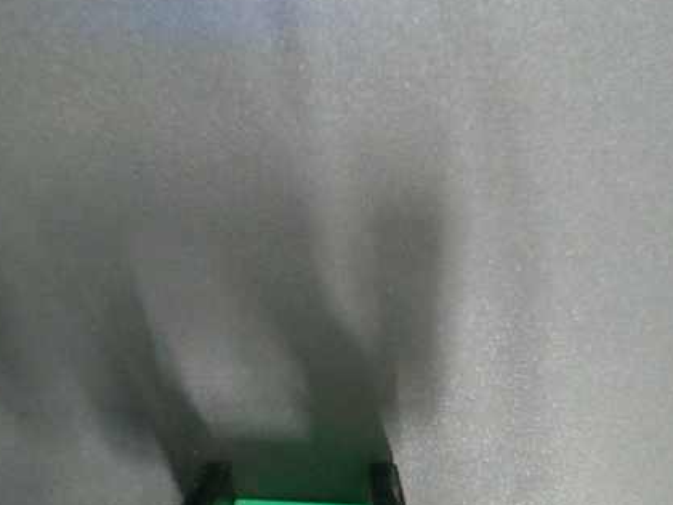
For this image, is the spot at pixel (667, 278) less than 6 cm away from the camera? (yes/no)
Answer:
No
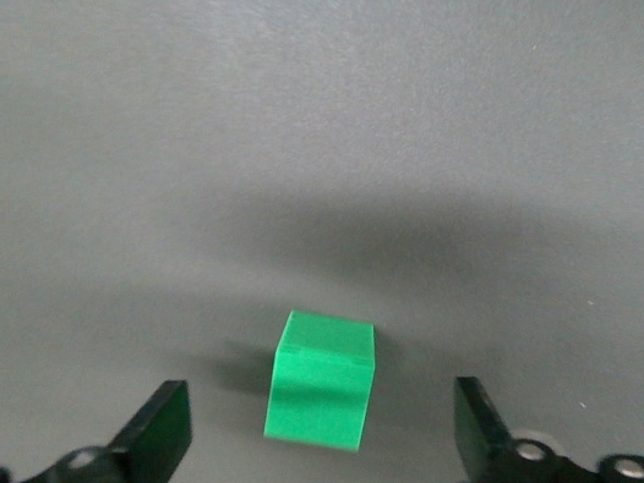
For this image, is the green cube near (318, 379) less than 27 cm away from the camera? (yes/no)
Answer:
Yes
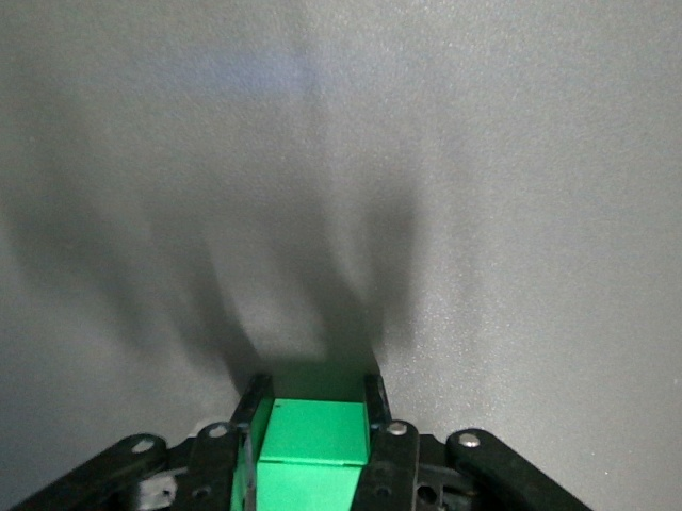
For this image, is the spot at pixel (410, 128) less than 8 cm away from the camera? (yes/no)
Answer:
No
